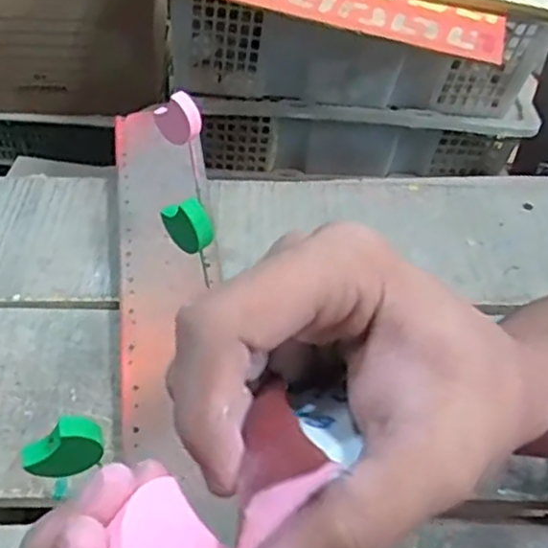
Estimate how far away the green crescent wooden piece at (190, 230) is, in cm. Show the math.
Edge pixels: (179, 203), (203, 253)
Actual size ≈ 3.7 cm
Size in pixels = sqrt((203 - 179)^2 + (253 - 203)^2) = 55 px
Focal length ≈ 690 px
Depth = focal length * actual size / size in pixels = 690 * 3.7 / 55 = 46.4 cm
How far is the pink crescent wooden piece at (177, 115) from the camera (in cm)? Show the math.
Edge pixels: (170, 95), (197, 138)
Actual size ≈ 4.0 cm
Size in pixels = sqrt((197 - 170)^2 + (138 - 95)^2) = 51 px
Depth = focal length * actual size / size in pixels = 690 * 4.0 / 51 = 54.1 cm
